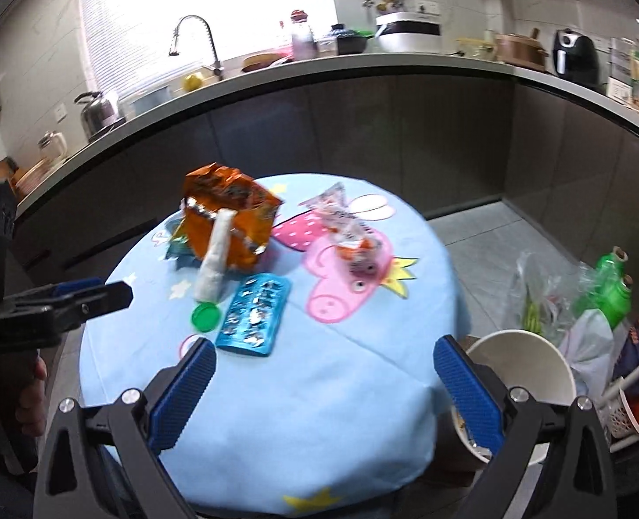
The point at (x=521, y=342) has a depth from the camera of thirty centimetres.
Measured from the camera, the orange bag at (x=249, y=226) is thirty-one centimetres away.
The depth of the blue blister pack at (x=255, y=315) is twenty-seven centimetres.
Between the round table at (x=369, y=365) and the white wrapper at (x=213, y=261), the greater distance from the camera belongs to the white wrapper.
In camera coordinates, the green cap at (x=205, y=316) has a depth of twenty-nine centimetres.
Looking through the camera, the white bin at (x=522, y=365) is about thirty-one centimetres away.
